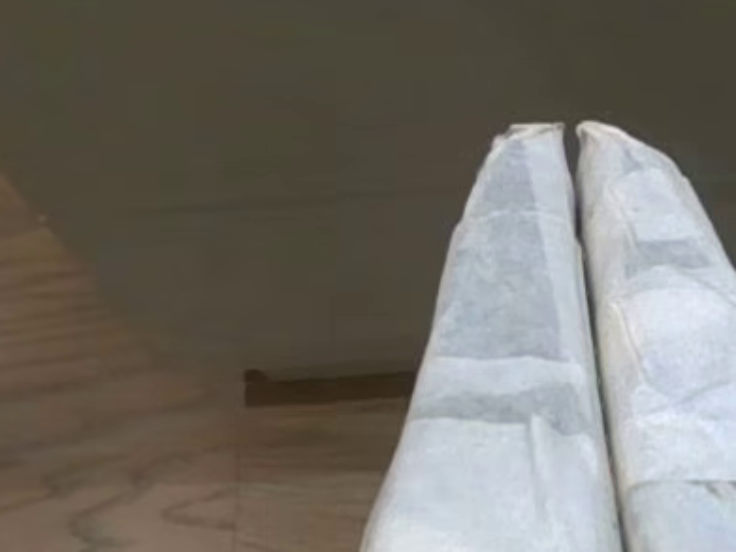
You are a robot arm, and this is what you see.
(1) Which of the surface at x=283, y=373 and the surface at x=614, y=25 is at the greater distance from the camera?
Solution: the surface at x=283, y=373
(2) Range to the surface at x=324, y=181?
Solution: 61.0 cm
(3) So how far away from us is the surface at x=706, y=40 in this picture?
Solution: 49.8 cm
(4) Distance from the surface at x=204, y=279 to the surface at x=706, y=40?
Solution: 34.3 cm
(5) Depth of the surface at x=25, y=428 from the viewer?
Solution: 96.6 cm
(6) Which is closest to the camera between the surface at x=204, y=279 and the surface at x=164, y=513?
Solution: the surface at x=204, y=279
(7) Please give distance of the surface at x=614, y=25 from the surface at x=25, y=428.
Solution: 63.9 cm
